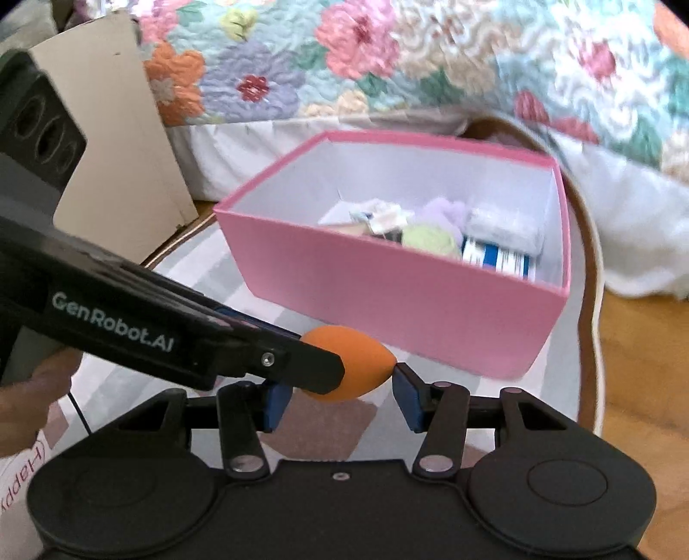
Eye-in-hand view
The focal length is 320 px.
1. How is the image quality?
Bright but slightly soft and grainy
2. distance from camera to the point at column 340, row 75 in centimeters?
37.2
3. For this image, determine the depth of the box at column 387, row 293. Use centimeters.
21.9
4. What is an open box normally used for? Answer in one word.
Storage
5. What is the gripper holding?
The gripper is holding a smooth orange object between its jaws.
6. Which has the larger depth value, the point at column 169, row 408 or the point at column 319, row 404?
point at column 319, row 404
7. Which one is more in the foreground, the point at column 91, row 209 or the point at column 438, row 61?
point at column 438, row 61
